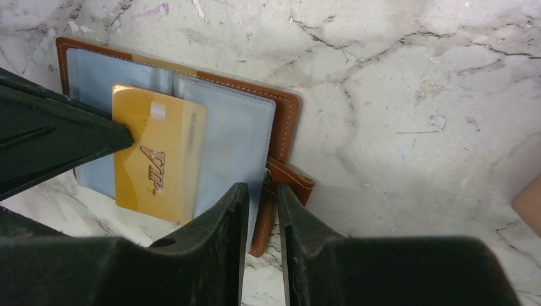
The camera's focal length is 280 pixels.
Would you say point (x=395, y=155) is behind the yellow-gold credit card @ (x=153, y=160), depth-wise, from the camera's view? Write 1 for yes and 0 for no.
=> 0
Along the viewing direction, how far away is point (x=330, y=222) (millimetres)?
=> Point (x=330, y=222) appears at a camera distance of 155 mm.
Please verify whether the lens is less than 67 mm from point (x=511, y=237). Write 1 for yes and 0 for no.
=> 0
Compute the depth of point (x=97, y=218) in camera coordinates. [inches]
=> The camera sees point (x=97, y=218) at a depth of 8.8 in.
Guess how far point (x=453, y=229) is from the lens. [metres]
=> Looking through the camera, point (x=453, y=229) is about 0.134 m away.
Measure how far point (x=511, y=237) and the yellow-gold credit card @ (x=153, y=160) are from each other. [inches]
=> Point (x=511, y=237) and the yellow-gold credit card @ (x=153, y=160) sit about 7.5 in from each other.
